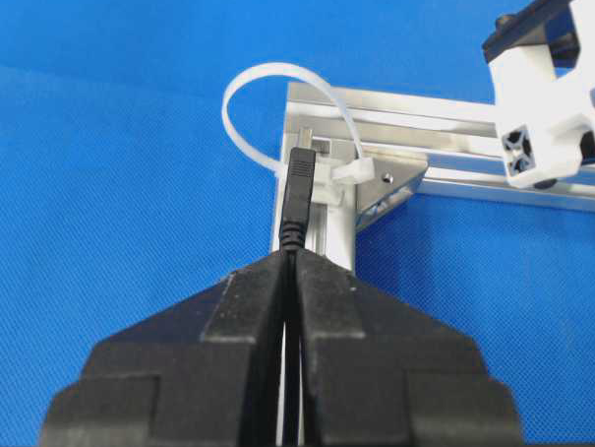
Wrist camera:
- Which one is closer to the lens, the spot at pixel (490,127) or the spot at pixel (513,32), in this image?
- the spot at pixel (513,32)
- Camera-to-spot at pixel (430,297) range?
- ~249 mm
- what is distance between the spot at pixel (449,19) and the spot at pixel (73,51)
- ~194 mm
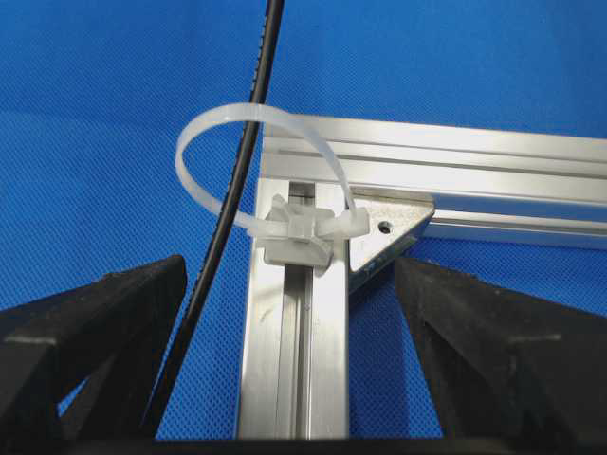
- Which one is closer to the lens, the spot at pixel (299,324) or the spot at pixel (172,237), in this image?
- the spot at pixel (299,324)
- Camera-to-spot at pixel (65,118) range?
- ~242 mm
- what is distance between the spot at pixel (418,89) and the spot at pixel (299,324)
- ~138 mm
